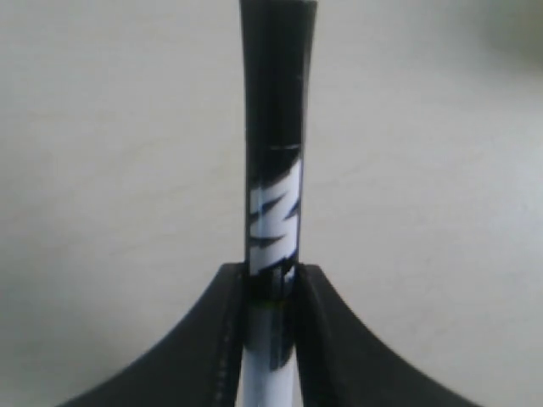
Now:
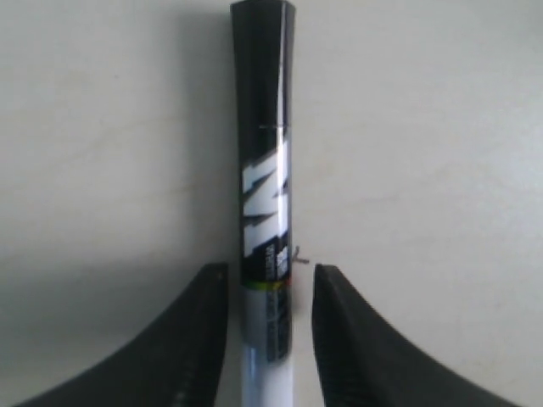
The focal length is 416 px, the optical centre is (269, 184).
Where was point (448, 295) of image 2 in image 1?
[374, 251]
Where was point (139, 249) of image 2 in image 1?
[140, 235]
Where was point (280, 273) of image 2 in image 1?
moved
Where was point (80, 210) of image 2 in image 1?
[96, 209]
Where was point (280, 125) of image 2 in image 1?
moved
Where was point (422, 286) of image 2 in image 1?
[353, 245]
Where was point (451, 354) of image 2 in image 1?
[385, 298]
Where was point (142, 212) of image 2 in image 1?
[141, 207]
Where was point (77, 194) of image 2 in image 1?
[94, 198]
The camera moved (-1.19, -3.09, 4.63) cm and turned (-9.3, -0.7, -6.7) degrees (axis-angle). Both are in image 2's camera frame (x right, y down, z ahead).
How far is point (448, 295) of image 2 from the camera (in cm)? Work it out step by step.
Match in image 1: (374, 251)
Lens distortion: small
Corrected for the turn = (374, 251) rotated by (9.3, 0.7, 6.7) degrees = (373, 195)
Parallax in y = 195 - 295 = -100 px
Pixels from centre = 195 - 184 = 11 px
Depth = (focal length · move down - pixels from centre · move ahead) / parallax = (416 · (-3.09) - 11 · 4.63) / (-100) = (-1285.44 - 50.93) / (-100) = -1336.37 / (-100) = 13.4 cm
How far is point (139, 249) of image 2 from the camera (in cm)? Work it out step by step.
Match in image 1: (140, 235)
Lens distortion: small
Corrected for the turn = (140, 235) rotated by (9.3, 0.7, 6.7) degrees = (145, 152)
Parallax in y = 152 - 249 = -97 px
Pixels from centre = 152 - 184 = -32 px
Depth = (focal length · move down - pixels from centre · move ahead) / parallax = (416 · (-3.09) - (-32) · 4.63) / (-97) = (-1285.44 - (-148.16)) / (-97) = -1137.28 / (-97) = 11.7 cm
